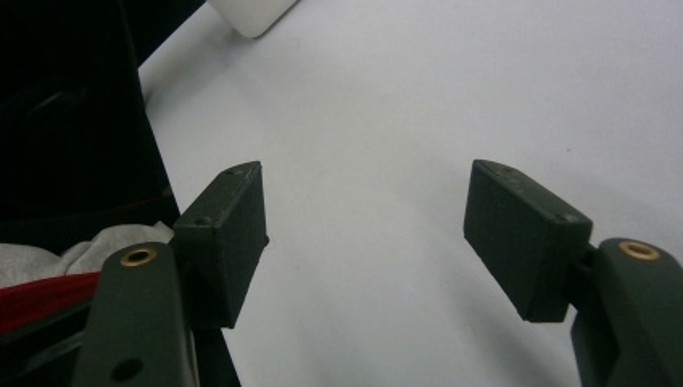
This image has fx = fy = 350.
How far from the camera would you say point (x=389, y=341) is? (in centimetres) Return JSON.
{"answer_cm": 14.9}
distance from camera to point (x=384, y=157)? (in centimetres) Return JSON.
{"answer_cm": 20.2}
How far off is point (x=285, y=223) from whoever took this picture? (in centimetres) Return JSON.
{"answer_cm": 21.4}
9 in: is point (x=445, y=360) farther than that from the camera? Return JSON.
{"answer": false}
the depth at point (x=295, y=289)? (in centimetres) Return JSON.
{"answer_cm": 18.6}
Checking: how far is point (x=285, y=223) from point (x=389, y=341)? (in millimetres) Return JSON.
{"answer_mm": 96}
